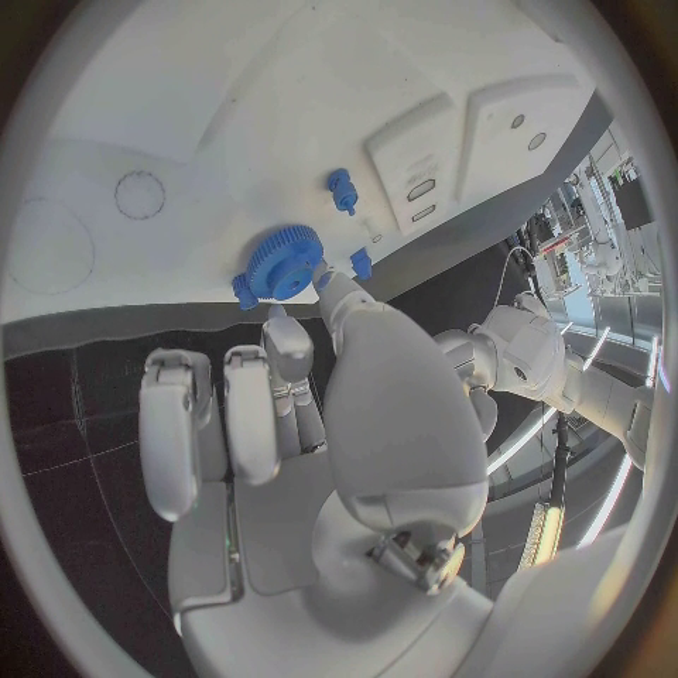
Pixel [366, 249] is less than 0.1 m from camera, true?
no

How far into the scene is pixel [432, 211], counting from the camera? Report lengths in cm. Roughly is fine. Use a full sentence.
Looking through the camera, pixel [432, 211] is about 15 cm away.

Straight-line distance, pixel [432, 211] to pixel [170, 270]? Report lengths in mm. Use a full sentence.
From pixel [432, 211] to pixel [170, 270] it is 226 mm.

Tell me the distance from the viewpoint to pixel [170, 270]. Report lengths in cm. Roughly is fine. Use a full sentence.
Along the camera's viewing axis, pixel [170, 270] is 10 cm out.

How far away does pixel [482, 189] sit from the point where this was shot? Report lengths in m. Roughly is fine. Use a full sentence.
From where the picture was taken, pixel [482, 189] is about 0.14 m away.

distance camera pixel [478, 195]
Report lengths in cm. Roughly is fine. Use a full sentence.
From the lens, pixel [478, 195] is about 15 cm away.

